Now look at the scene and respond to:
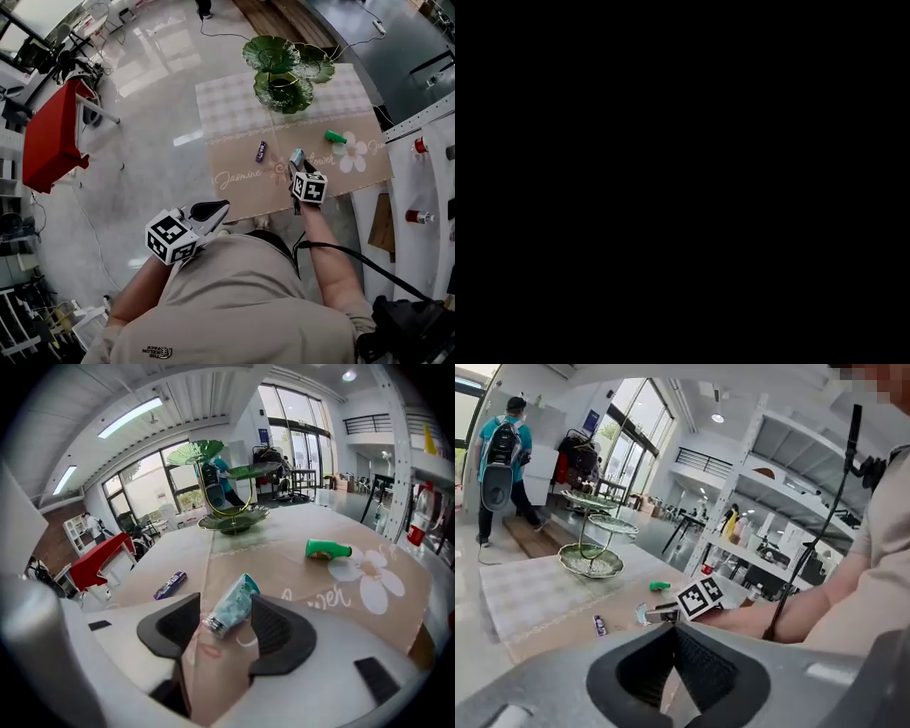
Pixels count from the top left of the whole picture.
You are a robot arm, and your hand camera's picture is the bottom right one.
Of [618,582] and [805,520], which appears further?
[805,520]

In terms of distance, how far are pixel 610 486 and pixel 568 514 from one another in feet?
4.235

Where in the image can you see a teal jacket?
(523, 437)

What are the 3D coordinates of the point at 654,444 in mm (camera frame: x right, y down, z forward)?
(-1083, -3975, 5258)

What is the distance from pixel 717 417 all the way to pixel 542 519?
646.4 centimetres

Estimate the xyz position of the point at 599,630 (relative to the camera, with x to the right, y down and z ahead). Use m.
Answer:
(-0.199, 0.206, 0.311)

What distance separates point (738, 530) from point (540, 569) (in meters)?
1.137

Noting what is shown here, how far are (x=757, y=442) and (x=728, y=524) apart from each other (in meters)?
0.743

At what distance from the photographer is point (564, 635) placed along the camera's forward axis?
0.849 ft

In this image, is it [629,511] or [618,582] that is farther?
[629,511]

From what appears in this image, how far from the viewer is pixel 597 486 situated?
3.364 m

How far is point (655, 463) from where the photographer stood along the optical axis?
572.0 centimetres

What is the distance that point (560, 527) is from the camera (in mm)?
1907

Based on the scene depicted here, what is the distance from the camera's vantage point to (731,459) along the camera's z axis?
222.69 inches

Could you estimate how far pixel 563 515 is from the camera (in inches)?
83.55

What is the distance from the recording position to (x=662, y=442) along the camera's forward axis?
557.8cm

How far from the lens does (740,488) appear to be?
3.731 ft

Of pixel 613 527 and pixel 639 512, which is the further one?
pixel 639 512
